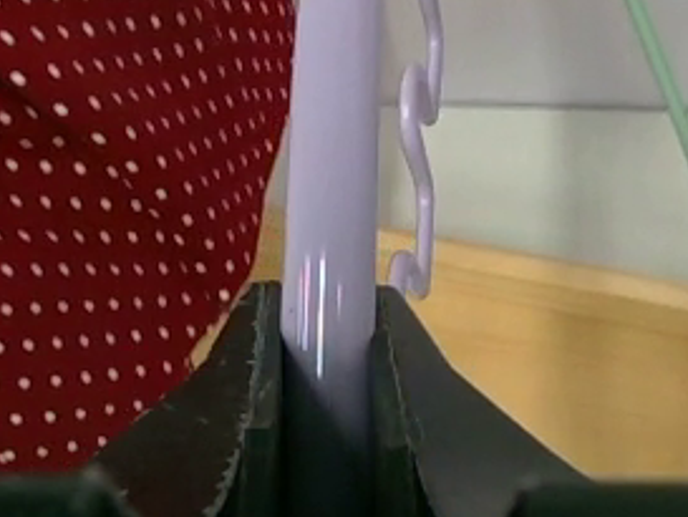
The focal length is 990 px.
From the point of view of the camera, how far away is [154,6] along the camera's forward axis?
34.0 cm

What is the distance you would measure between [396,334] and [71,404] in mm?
227

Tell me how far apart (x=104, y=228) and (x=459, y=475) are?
267 millimetres

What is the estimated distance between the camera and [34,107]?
301 millimetres

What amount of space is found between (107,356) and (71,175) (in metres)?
0.06

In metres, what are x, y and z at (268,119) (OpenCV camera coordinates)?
(-0.032, -0.058, 0.411)

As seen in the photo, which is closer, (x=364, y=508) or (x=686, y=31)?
(x=364, y=508)

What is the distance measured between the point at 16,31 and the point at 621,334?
426 millimetres

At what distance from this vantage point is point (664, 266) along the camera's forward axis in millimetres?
623

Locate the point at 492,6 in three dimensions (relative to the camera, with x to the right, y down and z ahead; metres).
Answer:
(0.091, -0.155, 0.598)

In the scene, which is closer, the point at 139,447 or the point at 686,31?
the point at 139,447

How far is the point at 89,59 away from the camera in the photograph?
316 millimetres

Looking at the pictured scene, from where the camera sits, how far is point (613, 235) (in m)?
0.64

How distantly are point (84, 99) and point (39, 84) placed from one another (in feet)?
0.06

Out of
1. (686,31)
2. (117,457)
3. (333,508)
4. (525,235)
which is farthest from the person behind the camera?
(525,235)

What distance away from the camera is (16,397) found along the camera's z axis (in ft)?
1.00

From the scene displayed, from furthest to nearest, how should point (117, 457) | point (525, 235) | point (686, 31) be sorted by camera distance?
point (525, 235), point (686, 31), point (117, 457)

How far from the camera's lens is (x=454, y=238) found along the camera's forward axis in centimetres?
66.3

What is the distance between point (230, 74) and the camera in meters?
0.38

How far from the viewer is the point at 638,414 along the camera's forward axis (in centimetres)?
58.4

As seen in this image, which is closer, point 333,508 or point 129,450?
point 129,450

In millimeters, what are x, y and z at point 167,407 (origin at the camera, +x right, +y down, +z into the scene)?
(-17, 14, 98)
